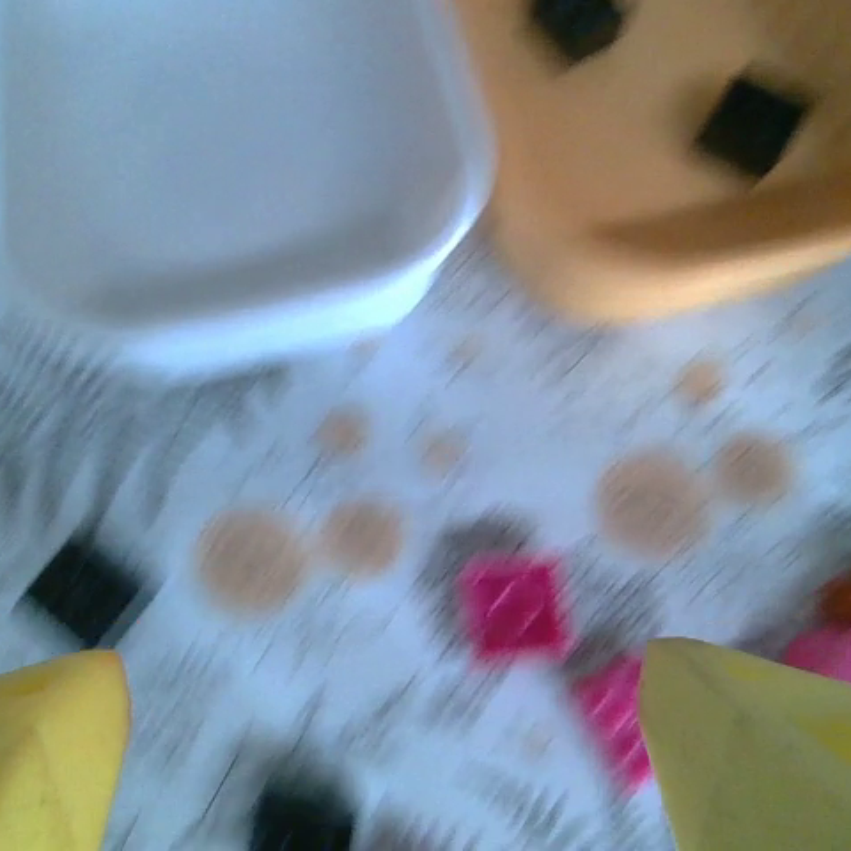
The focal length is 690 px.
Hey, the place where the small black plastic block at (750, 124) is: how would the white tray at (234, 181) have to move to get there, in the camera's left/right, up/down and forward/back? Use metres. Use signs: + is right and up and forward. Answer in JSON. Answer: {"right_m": 0.203, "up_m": 0.014, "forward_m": -0.024}
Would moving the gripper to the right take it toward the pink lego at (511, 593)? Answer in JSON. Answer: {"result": true}
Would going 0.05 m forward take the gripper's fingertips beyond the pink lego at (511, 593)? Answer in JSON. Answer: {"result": false}
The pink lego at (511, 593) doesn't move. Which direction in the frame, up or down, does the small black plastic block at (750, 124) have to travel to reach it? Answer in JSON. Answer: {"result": "down"}
